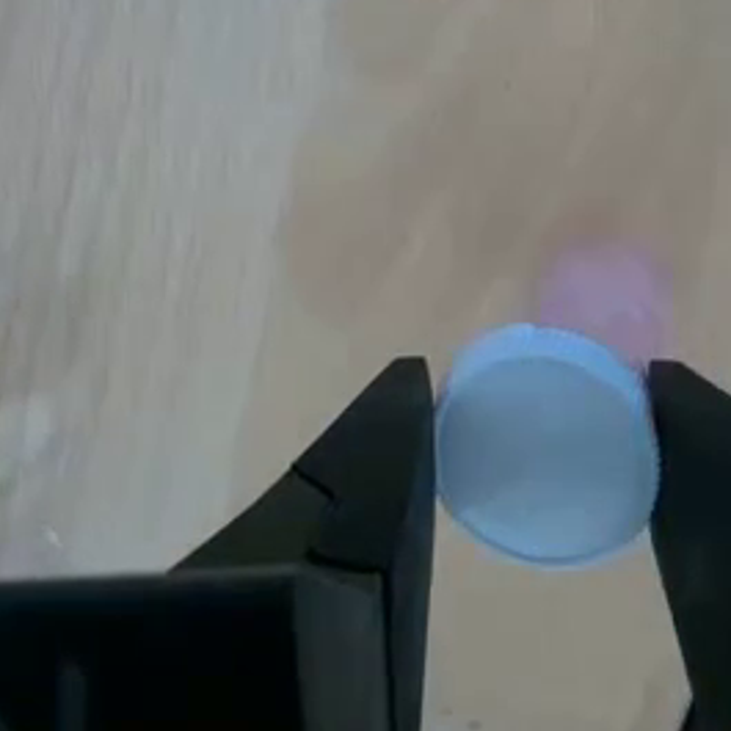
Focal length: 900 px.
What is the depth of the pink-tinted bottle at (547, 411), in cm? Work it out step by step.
Real size ≈ 2.6 cm
Edge pixels: (547, 329), (547, 564)
Apparent size = 564 − 329 = 235 px
Distance from the camera = focal length × real size ÷ apparent size = 900 × 2.6 ÷ 235 = 10.0 cm
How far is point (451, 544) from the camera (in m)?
0.184
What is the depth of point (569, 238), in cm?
16.4
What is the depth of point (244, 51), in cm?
16.5
